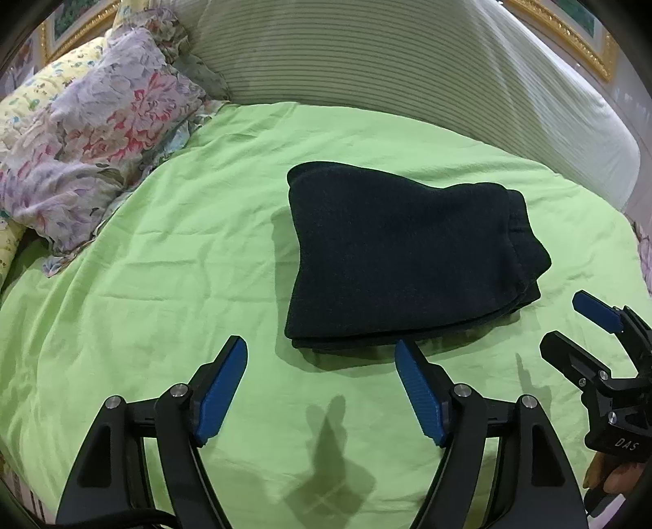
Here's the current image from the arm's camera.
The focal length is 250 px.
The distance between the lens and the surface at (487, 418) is 6.0 cm.
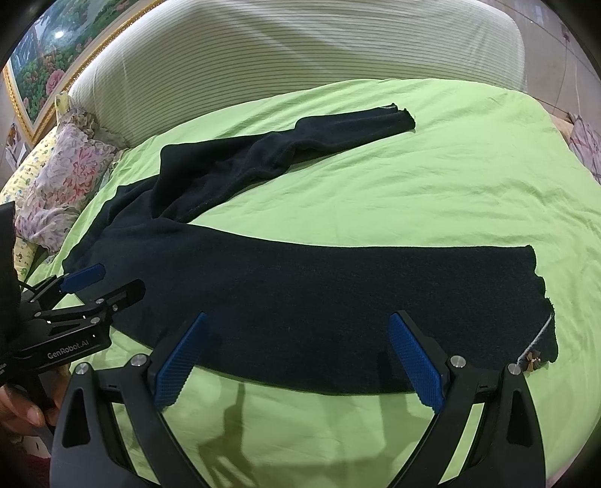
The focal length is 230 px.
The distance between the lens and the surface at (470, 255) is 16.2 cm.
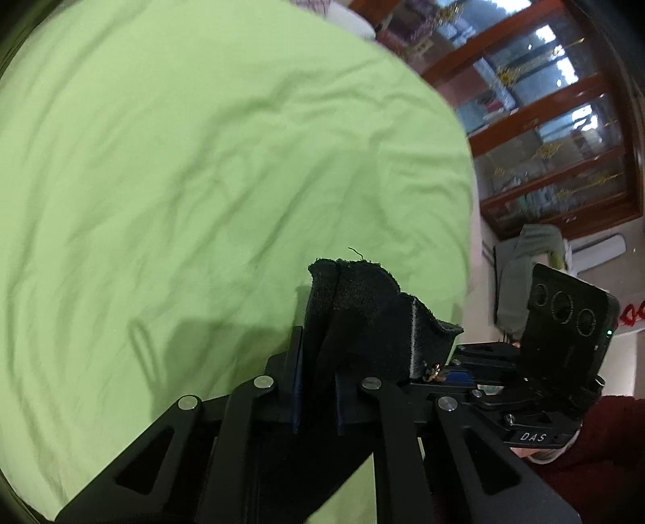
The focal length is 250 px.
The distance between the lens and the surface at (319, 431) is 9.7 cm.
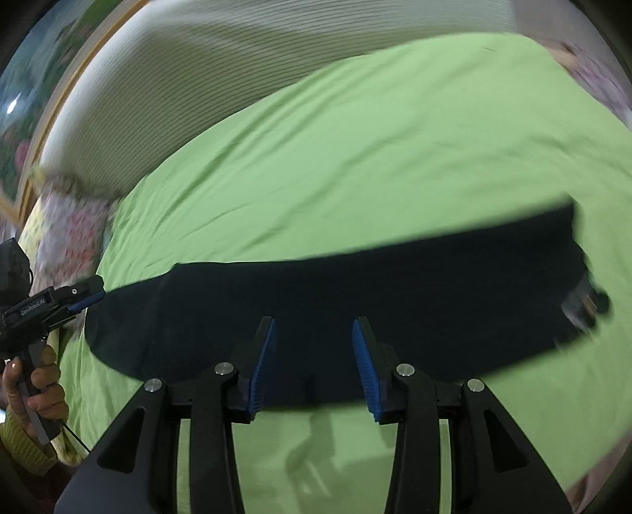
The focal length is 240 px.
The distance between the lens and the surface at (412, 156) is 22.2 cm.
